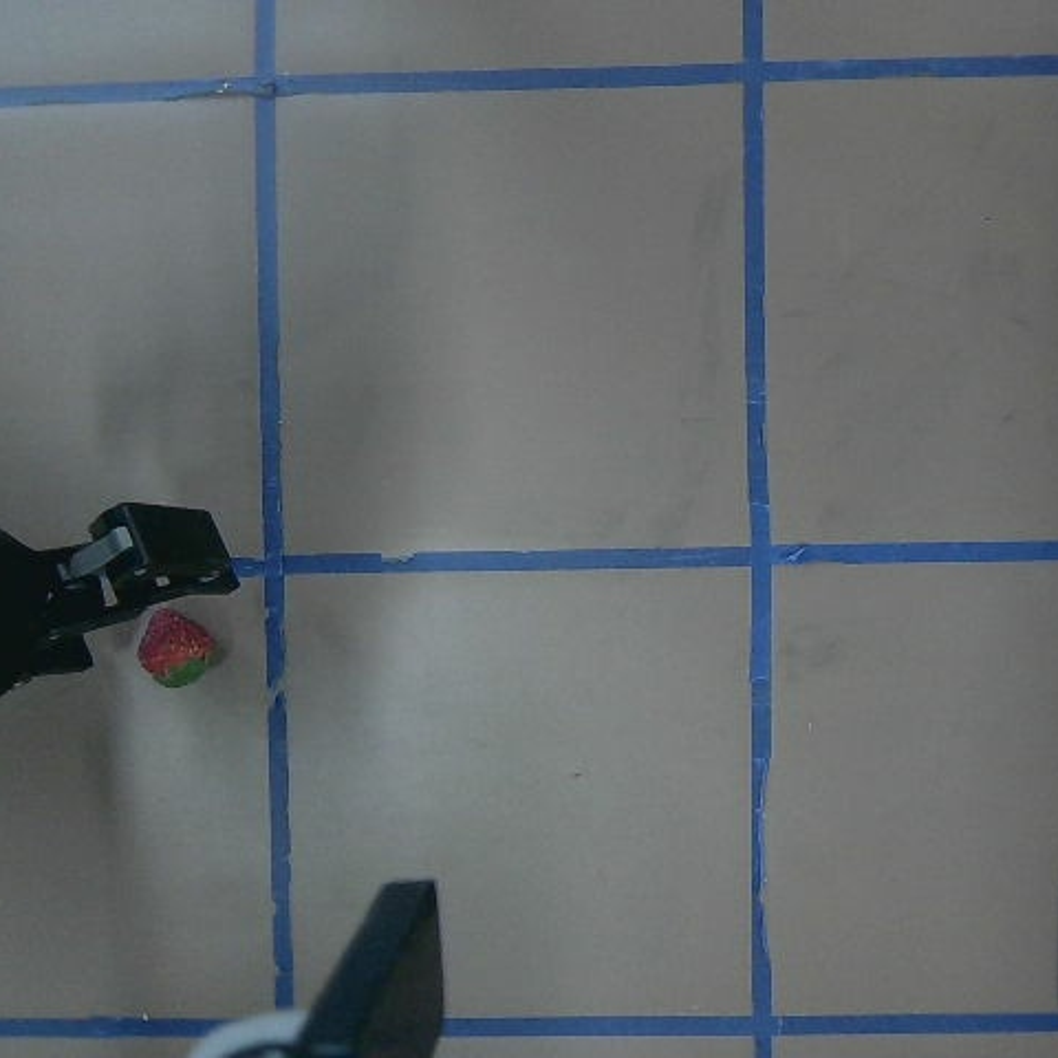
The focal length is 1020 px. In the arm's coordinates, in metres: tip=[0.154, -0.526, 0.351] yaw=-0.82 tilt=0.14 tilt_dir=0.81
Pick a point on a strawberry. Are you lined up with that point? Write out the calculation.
Strawberry: pixel (175, 649)
Going straight down, the gripper lands at: (706, 669)
Gap right in the picture ≈ -0.253 m
Gap up in the picture ≈ 0.018 m
Picture right, in the arm's axes = (cos(yaw), sin(yaw)) = (cos(-0.82), sin(-0.82)) = (0.682, -0.731)
Picture up, in the arm's axes = (-sin(yaw), cos(yaw)) = (0.731, 0.682)
Move = gap right × picture right + gap up × picture up = -0.253 × (0.682, -0.731) + 0.018 × (0.731, 0.682) = (-0.159, 0.197) m
Goal = tip + move = (0.154, -0.526) + (-0.159, 0.197) = (-0.005, -0.329) m
Length of the move = √((-0.159)² + 0.197²) = 0.253 m
Lined up (within 0.02 m)? 0.253 ≥ 0.02, so no
